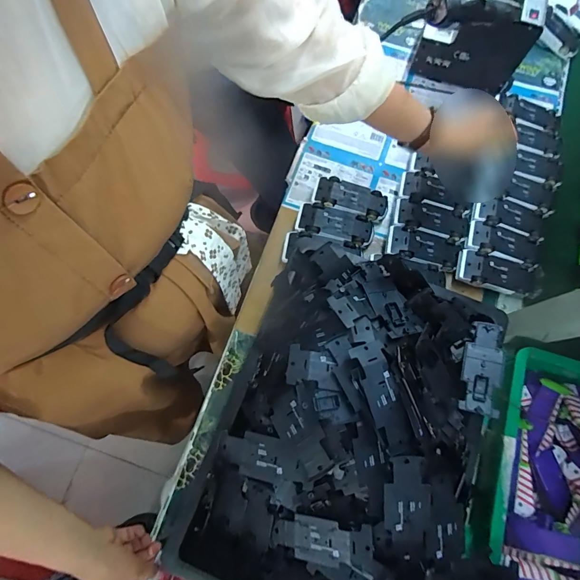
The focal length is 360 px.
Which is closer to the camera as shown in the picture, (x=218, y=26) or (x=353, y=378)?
(x=218, y=26)

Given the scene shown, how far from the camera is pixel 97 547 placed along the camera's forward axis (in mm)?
393

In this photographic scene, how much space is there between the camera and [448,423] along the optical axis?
1.499 feet

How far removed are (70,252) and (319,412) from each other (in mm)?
298

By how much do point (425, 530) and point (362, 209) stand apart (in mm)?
454

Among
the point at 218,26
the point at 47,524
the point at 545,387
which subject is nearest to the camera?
the point at 218,26

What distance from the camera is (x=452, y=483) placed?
1.357ft

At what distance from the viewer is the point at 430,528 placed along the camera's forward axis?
39.6 cm

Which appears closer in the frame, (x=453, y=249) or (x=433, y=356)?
(x=433, y=356)

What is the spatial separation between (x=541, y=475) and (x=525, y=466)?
3.0 centimetres

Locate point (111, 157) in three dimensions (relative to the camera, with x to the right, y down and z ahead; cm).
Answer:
(-10.2, -7.6, 20.6)

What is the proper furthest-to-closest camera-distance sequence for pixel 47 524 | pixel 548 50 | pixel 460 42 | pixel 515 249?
pixel 548 50
pixel 460 42
pixel 515 249
pixel 47 524

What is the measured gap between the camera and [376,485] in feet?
1.330

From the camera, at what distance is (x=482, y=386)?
45.9cm

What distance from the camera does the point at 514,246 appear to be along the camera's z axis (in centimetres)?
58.9

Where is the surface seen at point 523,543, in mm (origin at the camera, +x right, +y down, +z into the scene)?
(283, 308, 437)

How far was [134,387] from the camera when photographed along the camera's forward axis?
1.271 feet

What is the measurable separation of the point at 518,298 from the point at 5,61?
2.197 feet

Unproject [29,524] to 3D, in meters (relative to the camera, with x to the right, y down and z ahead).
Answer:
(-0.262, 0.237, 0.363)

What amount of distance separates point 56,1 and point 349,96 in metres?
0.315

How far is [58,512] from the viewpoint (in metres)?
0.386

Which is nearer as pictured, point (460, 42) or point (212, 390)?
point (212, 390)

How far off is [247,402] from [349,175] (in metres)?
0.441
